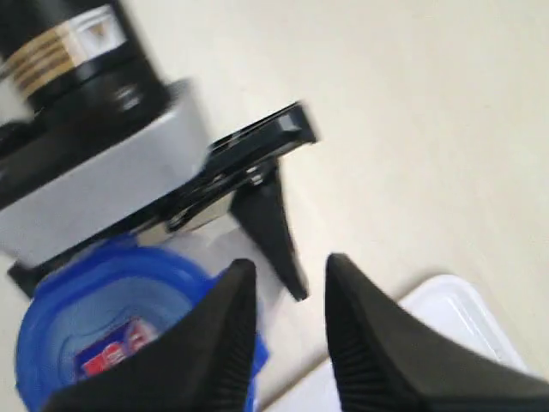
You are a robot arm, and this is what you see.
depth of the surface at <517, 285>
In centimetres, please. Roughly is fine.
35 cm.
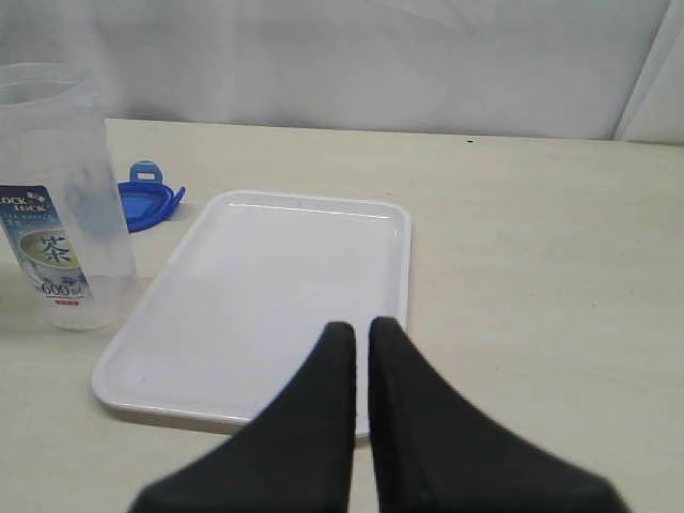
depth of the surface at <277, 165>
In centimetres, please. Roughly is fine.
62 cm.
